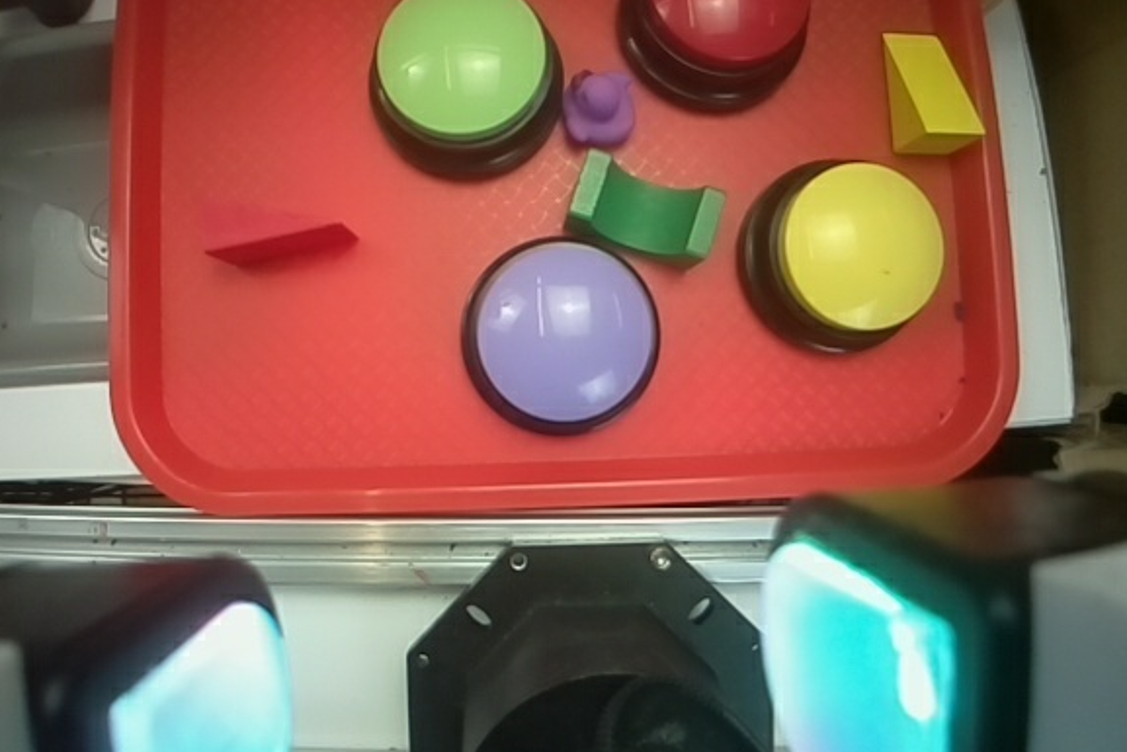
Question: How far into the scene is the yellow wedge located at [926, 92], counting from the camera?
Answer: 11.4 inches.

Question: What's the distance to the purple duck located at [602, 110] from the camera position?
Answer: 11.2 inches.

Question: Report the point-to-point distance between the green block located at [647, 213] and the purple duck located at [602, 110].
Answer: 2.0 inches.

Question: Depth estimate for the grey sink located at [18, 223], please.
Answer: 12.1 inches.

Question: Width of the yellow wedge located at [926, 92] please.
Answer: 1.4 inches.

